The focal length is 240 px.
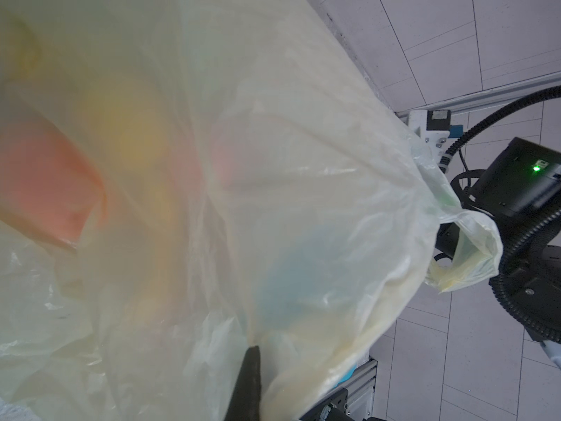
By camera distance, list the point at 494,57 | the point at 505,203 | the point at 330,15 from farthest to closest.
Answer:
the point at 494,57
the point at 330,15
the point at 505,203

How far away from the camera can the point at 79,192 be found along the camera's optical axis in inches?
6.87

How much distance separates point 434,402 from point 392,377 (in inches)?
4.35

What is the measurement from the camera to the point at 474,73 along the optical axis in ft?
2.065

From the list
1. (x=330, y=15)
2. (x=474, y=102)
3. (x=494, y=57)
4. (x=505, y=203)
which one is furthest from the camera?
(x=474, y=102)

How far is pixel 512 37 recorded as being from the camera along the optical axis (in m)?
0.541

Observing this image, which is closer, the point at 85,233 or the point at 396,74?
the point at 85,233

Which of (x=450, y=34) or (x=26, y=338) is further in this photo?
(x=450, y=34)

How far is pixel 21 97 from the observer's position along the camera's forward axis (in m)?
0.151

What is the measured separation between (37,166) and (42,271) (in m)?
0.073

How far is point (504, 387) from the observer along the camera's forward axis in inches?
24.41

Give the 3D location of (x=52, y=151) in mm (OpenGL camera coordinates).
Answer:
(-173, 42, -164)

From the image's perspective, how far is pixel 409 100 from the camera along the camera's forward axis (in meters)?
0.726

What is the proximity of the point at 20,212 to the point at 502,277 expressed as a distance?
41.6cm

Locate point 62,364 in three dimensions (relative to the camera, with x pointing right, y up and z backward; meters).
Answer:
(-0.173, -0.114, -0.165)

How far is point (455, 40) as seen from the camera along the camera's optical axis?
1.812 ft

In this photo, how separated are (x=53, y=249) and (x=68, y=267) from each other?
17 mm

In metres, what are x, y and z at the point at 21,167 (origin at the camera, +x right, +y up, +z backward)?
(-0.185, 0.029, -0.152)

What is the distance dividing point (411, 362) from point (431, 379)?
5.7cm

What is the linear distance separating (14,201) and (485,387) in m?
0.972

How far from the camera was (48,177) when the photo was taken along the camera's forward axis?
162 mm

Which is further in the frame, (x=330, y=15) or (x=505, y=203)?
(x=330, y=15)

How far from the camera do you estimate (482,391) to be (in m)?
0.640
